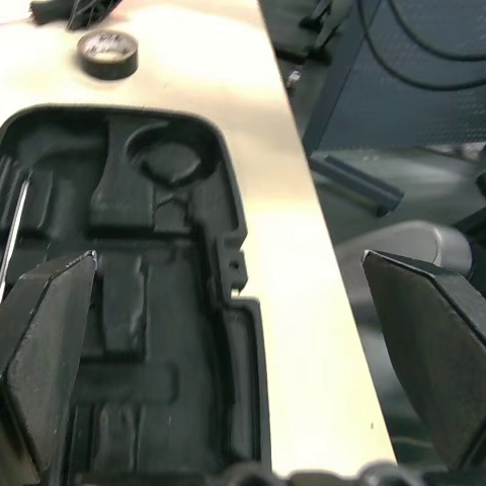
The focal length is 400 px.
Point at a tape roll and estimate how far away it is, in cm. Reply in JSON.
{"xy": [107, 53], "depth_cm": 30.6}
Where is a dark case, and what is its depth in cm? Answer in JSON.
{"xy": [134, 186], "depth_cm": 22.5}
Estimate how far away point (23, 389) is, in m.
0.063
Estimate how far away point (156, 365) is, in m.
0.184
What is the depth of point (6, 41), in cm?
31.3
